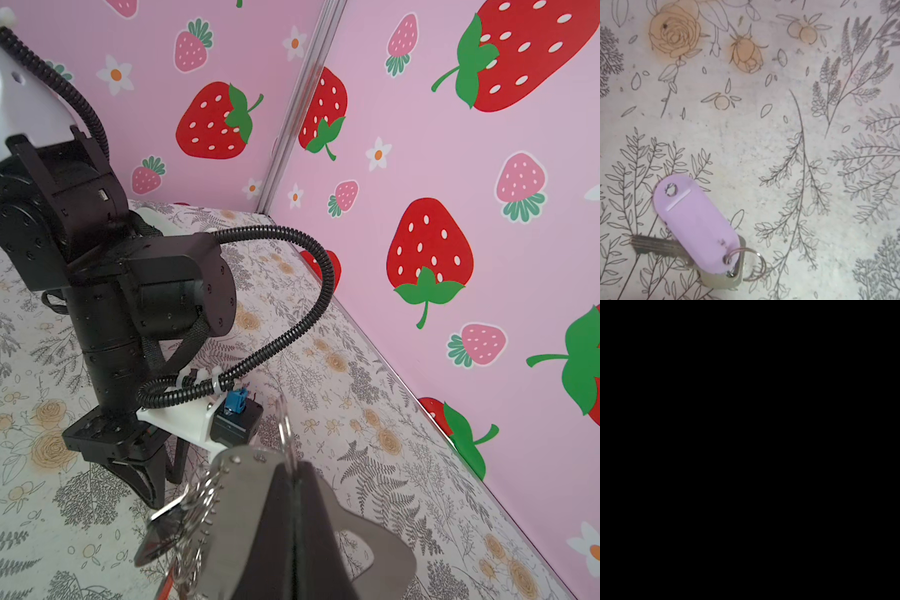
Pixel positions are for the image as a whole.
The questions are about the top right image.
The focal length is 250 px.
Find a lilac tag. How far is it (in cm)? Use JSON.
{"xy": [697, 235], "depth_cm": 11.6}
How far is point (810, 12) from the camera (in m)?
0.145
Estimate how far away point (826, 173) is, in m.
0.130
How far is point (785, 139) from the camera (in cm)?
13.1
